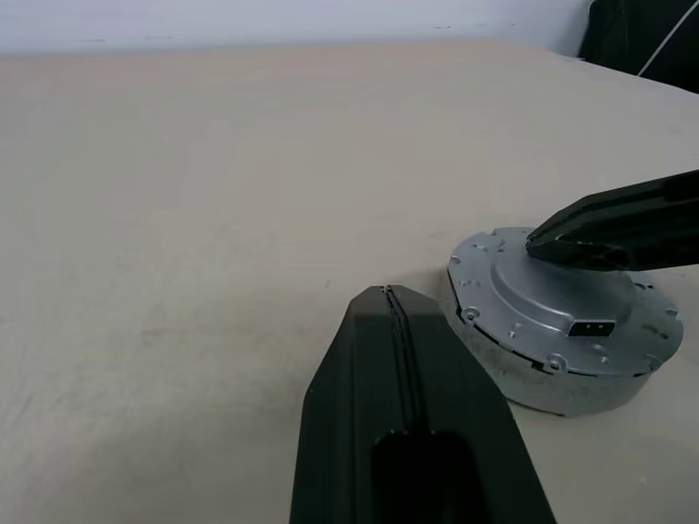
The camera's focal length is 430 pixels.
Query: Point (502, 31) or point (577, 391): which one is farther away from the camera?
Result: Point (502, 31) is further away.
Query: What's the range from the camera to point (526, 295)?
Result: Close to 6.3 inches.
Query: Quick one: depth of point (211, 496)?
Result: Roughly 5.1 inches from the viewpoint.
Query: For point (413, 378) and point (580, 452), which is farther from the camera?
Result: Point (580, 452) is deeper.
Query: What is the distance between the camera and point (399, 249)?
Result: About 9.3 inches.
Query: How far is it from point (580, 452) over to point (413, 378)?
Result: Estimated: 4.8 inches.
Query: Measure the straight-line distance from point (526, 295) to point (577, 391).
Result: ~1.5 inches
